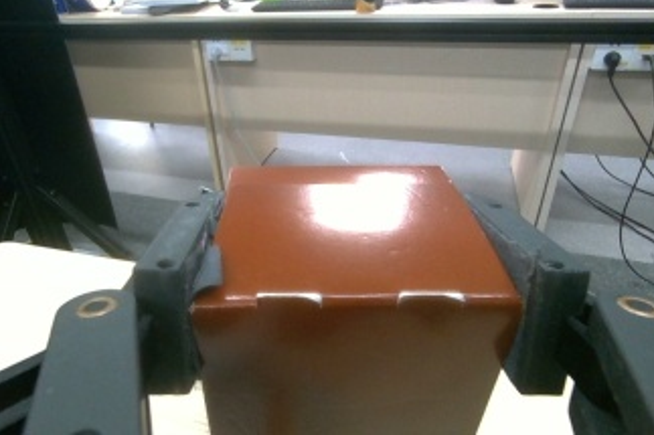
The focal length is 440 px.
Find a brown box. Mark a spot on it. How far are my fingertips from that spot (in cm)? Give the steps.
Where the fingertips would meet: at (332, 219), depth ≈ 11.2 cm
Brown box: at (355, 324), depth ≈ 7.2 cm
Forward = object depth - fingertip depth = 7.2 - 11.2 = -4.0 cm
Right of the fingertips ≈ 0.1 cm
Down from the fingertips ≈ 1.5 cm
Distance = √(forward² + right² + down²) = √((-4.0)² + 0.1² + 1.5²) = 4.3 cm
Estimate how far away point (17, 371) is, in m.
0.06
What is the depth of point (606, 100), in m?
1.22
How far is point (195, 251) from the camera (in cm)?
7.6
